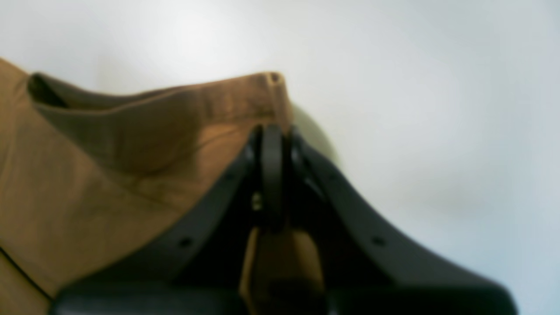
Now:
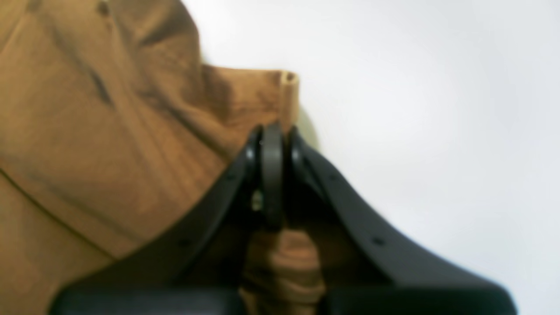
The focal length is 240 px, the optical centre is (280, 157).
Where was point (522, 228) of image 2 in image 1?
[547, 289]
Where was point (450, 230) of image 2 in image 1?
hidden
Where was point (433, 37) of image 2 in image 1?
[399, 81]
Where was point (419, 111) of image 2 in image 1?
[393, 166]
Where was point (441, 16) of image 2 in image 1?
[405, 57]
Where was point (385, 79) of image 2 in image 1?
[349, 136]
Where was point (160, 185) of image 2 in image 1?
hidden
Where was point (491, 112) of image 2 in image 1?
[483, 156]
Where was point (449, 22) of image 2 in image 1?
[415, 61]
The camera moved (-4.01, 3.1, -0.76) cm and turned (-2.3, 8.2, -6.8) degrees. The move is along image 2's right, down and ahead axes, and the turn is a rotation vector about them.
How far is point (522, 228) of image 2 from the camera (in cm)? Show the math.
Same point in image 1: (547, 289)
Lens distortion: too large to triangulate
Depth by eye ≈ 14.0 cm
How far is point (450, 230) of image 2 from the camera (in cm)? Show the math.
Same point in image 1: hidden, so can't triangulate
Depth by eye ≈ 13.8 cm
